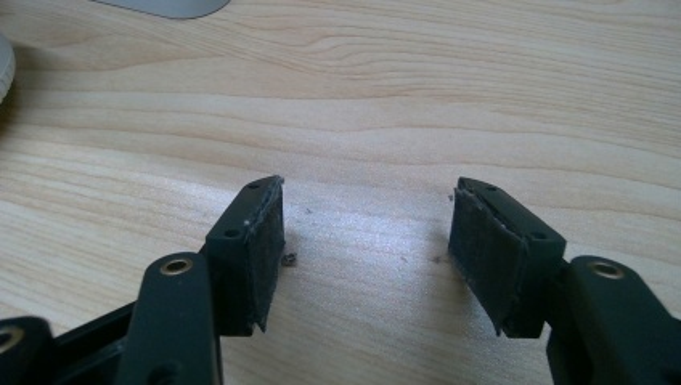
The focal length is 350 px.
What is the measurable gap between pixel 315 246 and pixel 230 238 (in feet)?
0.150

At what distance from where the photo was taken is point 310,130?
130mm

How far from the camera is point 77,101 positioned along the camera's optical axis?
137 millimetres

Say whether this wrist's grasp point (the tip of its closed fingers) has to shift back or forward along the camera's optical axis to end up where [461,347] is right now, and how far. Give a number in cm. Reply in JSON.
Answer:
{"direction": "back", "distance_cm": 1.8}

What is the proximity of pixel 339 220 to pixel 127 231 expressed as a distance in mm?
67

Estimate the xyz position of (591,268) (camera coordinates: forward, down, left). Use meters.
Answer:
(0.063, 0.014, -0.046)

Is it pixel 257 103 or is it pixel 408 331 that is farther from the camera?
pixel 257 103

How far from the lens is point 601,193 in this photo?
11.9 cm

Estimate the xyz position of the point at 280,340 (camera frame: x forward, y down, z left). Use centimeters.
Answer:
(9.5, 4.1, 1.6)

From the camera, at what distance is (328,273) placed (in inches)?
4.11

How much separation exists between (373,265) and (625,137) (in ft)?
0.361

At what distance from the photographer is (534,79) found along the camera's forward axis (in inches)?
5.71

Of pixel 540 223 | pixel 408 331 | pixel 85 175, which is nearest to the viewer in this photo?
pixel 540 223

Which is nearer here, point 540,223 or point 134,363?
point 134,363

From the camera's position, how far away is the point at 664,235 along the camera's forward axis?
11.2 cm

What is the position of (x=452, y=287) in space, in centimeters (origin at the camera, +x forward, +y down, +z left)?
(10.3, 2.8, -3.3)

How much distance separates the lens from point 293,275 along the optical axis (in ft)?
0.341

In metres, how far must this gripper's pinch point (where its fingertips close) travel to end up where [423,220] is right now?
0.018

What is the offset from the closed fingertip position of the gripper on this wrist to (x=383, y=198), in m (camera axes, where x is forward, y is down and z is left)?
(0.005, -0.005, -0.006)

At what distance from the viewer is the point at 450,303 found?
0.330 feet

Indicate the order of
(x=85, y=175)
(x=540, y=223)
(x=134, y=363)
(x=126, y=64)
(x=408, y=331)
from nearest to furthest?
(x=134, y=363) → (x=540, y=223) → (x=408, y=331) → (x=85, y=175) → (x=126, y=64)

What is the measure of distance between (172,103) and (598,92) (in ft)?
0.563

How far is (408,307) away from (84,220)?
106 millimetres

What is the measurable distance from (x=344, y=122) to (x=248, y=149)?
0.037 meters

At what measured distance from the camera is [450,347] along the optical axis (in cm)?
9.5

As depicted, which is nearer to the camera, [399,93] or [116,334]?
[116,334]

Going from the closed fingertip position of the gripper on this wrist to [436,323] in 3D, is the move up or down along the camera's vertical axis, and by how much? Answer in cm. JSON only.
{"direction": "down", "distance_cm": 3.0}
